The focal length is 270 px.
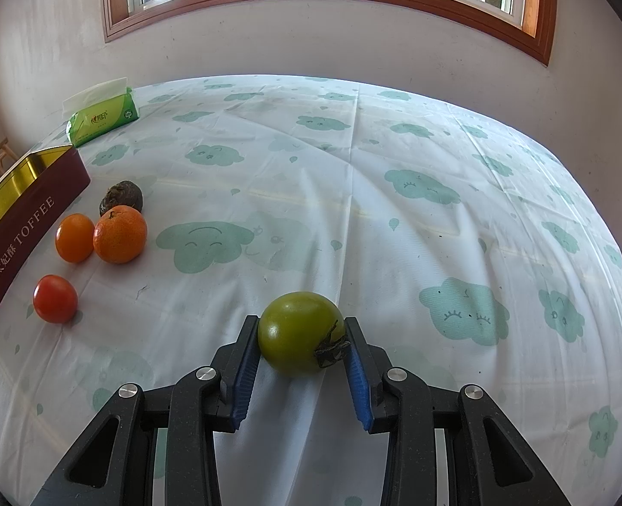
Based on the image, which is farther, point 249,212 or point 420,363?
point 249,212

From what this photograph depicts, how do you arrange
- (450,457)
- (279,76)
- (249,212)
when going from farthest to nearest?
(279,76), (249,212), (450,457)

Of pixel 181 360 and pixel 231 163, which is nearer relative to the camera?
pixel 181 360

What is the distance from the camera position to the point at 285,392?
0.353 feet

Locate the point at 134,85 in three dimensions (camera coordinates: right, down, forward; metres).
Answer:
(-0.685, -0.667, 0.716)

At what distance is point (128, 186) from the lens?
0.554 feet

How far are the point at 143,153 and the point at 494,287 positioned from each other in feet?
1.202

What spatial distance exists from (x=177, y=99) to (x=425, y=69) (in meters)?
0.630

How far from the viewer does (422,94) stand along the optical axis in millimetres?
609

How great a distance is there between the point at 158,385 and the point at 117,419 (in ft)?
0.193

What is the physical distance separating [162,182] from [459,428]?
26.4 centimetres

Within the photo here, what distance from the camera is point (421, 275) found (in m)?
0.152

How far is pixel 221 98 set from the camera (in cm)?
37.4

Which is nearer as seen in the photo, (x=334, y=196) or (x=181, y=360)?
(x=181, y=360)

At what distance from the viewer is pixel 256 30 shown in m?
0.560

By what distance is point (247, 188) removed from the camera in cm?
20.3

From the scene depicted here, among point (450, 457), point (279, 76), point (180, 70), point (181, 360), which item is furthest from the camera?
point (180, 70)

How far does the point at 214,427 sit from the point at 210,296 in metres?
0.084

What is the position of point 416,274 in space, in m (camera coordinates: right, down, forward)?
(0.064, 0.013, 0.153)

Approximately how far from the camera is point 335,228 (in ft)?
0.577

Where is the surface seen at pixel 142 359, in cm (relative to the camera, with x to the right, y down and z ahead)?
(-8.8, 5.6, 11.0)

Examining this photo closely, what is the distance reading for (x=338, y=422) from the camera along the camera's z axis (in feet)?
0.325

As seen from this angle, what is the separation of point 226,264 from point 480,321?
0.157m
